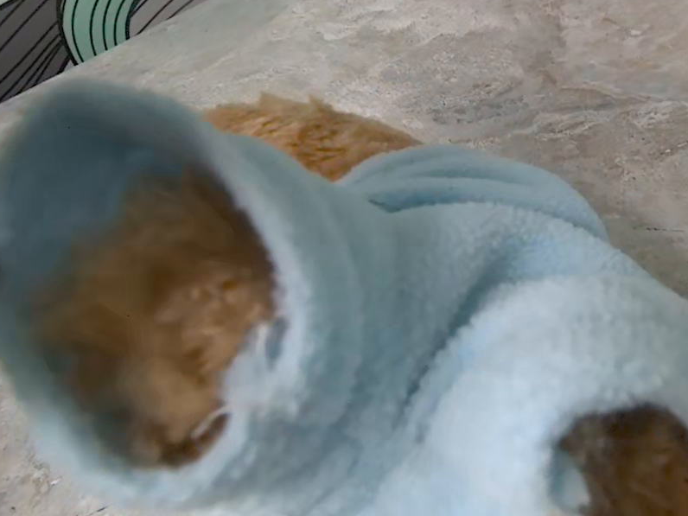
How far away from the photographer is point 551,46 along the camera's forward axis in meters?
0.362

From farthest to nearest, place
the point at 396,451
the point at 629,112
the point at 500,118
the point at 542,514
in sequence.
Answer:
1. the point at 500,118
2. the point at 629,112
3. the point at 396,451
4. the point at 542,514

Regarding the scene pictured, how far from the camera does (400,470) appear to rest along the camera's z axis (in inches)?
3.09

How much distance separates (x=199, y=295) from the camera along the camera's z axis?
77mm

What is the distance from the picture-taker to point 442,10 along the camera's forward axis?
0.444m

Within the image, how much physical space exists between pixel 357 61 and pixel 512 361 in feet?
1.310

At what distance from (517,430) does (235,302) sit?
0.036m

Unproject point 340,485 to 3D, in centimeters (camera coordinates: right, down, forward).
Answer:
(0.0, 2.7, 7.9)

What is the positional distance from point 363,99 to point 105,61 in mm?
292

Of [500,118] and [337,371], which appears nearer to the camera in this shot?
[337,371]

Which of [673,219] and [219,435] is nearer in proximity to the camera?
[219,435]

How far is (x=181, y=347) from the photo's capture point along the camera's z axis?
7.6 centimetres

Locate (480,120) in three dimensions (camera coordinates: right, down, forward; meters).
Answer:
(0.081, -0.077, 0.340)

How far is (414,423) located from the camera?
0.078 meters

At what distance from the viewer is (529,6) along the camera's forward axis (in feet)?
1.325

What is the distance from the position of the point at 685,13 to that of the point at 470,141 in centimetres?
16.8

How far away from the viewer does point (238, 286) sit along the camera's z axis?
0.251ft
